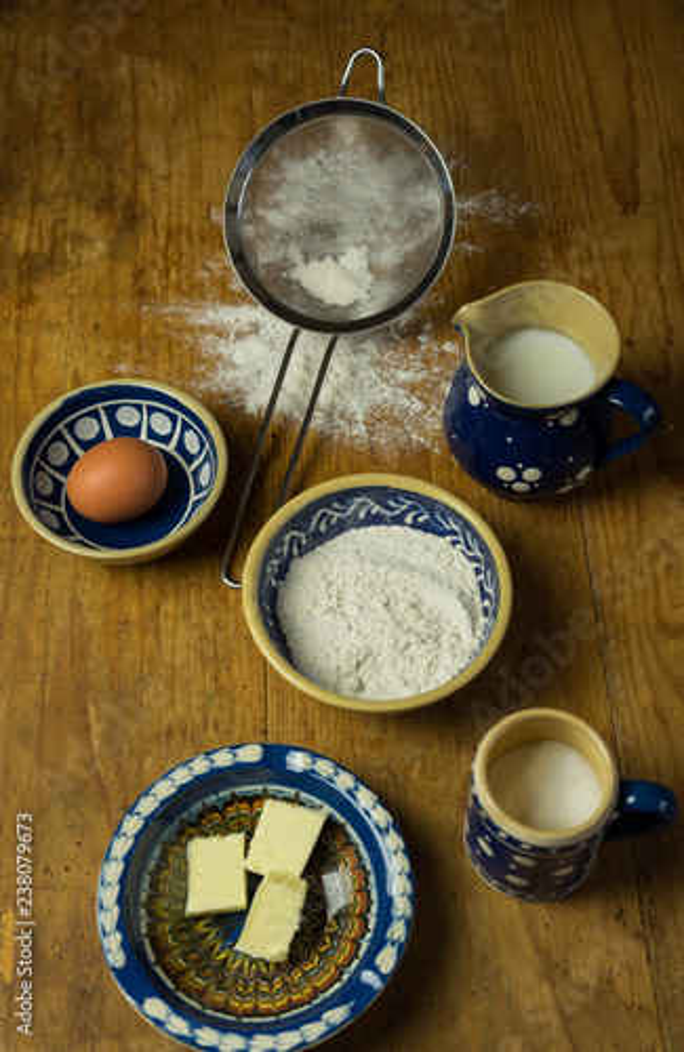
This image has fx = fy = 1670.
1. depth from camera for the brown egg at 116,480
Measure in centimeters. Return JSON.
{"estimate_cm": 90.7}
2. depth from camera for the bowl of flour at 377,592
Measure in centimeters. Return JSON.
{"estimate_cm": 89.2}
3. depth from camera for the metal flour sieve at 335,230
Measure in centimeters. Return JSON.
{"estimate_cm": 100.1}
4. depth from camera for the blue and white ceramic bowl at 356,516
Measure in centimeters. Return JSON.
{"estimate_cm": 91.4}
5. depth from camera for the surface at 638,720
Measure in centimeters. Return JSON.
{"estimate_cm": 87.6}
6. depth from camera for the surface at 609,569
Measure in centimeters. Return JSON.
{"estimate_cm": 92.4}
